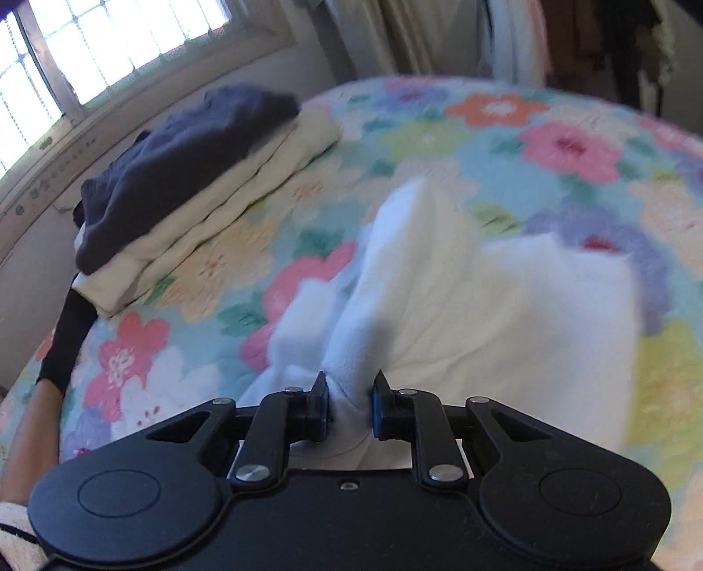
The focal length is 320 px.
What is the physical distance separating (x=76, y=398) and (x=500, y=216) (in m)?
0.59

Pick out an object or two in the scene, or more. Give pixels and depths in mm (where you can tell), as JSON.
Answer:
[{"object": "window", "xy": [110, 53]}, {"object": "black sleeve", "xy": [66, 334], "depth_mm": 406}, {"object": "white garment", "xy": [483, 308]}, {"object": "quilt", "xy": [527, 145], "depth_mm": 351}]

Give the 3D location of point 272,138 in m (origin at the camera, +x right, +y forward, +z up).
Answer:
(-0.109, 0.420, 0.239)

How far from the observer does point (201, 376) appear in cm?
28.5

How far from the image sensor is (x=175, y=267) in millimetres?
416

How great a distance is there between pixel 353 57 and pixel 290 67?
256 mm

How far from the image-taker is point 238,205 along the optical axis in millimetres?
436

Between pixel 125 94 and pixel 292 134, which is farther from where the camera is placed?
pixel 125 94

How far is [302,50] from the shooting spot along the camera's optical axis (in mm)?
1004

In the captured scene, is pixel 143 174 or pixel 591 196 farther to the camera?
pixel 143 174

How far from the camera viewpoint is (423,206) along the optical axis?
15.2 centimetres

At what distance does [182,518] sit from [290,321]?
17.6 centimetres

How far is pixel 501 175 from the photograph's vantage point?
32.8 centimetres

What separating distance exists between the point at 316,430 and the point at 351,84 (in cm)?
89.4

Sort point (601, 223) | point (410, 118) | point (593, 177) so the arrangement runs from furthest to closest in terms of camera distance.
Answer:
point (410, 118), point (593, 177), point (601, 223)

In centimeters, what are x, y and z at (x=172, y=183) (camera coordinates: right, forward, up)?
(-23.0, 36.6, 16.0)

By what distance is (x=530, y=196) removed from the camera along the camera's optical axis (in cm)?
29.3

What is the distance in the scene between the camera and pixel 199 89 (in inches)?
32.52
